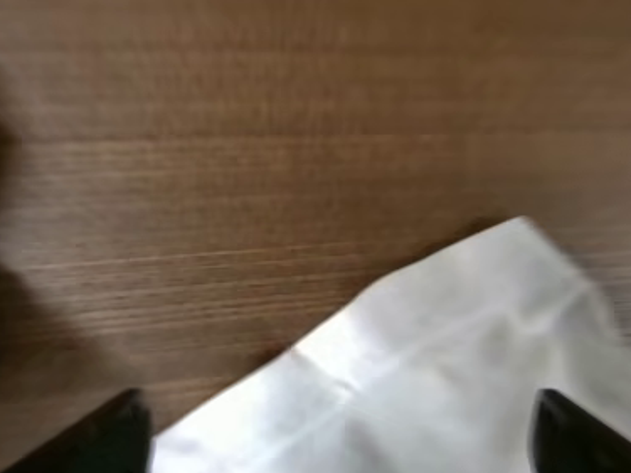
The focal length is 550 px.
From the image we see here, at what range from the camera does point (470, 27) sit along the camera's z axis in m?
0.17

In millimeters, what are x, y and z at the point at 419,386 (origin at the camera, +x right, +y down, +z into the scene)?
(31, 45, 162)

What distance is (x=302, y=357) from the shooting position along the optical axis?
0.16 metres

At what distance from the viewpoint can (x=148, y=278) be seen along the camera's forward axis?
155 millimetres

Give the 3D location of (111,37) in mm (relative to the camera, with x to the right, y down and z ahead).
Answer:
(-58, -57, 159)

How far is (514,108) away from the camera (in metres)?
0.17

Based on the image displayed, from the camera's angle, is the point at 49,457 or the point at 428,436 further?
the point at 428,436

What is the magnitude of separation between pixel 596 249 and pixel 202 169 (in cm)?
12.8

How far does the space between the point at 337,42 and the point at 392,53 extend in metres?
0.02

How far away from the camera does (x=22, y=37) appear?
15.5 centimetres

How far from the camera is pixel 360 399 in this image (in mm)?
160

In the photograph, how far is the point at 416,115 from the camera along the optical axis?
16.9 centimetres

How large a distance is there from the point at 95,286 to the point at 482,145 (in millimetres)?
123

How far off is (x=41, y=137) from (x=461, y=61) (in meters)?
0.13

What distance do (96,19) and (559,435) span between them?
15.7cm

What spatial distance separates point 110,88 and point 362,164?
76 millimetres

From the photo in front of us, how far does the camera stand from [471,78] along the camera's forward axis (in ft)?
0.57

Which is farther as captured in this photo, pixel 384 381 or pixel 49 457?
pixel 384 381

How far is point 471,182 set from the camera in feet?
0.56

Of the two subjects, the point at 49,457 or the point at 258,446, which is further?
the point at 258,446

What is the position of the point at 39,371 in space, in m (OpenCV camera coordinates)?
(-0.073, 0.036, 0.149)
